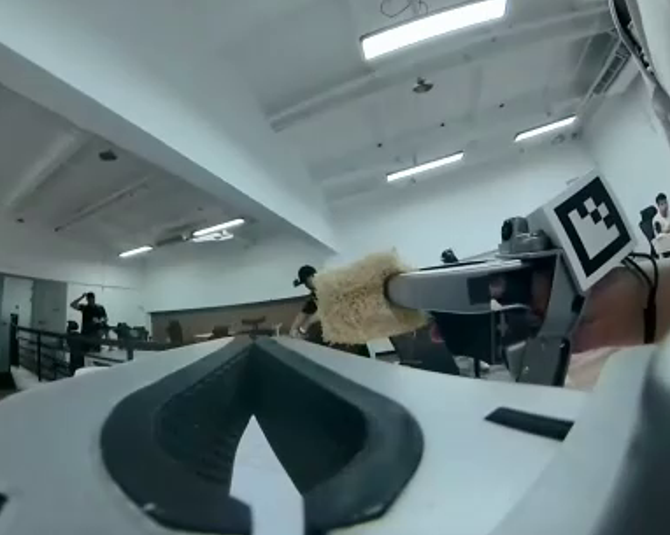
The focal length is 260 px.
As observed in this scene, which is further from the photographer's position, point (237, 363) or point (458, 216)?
point (458, 216)

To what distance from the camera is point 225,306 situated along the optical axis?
4166mm

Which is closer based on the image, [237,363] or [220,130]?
[237,363]

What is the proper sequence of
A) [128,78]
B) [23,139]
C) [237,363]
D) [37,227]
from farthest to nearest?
[37,227] → [23,139] → [128,78] → [237,363]

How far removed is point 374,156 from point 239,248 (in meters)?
2.603

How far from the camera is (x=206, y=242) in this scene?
14.030ft

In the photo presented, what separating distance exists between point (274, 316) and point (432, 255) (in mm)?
2551

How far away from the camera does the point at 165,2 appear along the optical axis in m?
0.803

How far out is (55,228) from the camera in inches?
100.58

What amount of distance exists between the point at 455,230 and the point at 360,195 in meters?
1.565

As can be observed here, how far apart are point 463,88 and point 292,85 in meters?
2.034

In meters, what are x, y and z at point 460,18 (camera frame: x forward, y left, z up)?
(1.255, -0.942, 1.476)

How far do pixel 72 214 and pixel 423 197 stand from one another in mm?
5454

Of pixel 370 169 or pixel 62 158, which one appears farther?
pixel 370 169

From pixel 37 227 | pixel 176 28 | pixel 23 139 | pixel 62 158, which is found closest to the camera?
pixel 176 28

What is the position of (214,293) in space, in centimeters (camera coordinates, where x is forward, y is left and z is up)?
(419.3, 197.9, -50.9)

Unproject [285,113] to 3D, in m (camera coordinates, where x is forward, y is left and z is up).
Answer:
(2.232, 0.412, 1.475)

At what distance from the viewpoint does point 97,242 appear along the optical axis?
330.2 centimetres

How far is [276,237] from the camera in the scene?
14.045ft

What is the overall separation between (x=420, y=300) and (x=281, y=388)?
0.406 ft

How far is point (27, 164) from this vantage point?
1394mm

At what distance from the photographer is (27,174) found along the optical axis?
59.63 inches

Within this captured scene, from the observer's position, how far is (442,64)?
2096mm
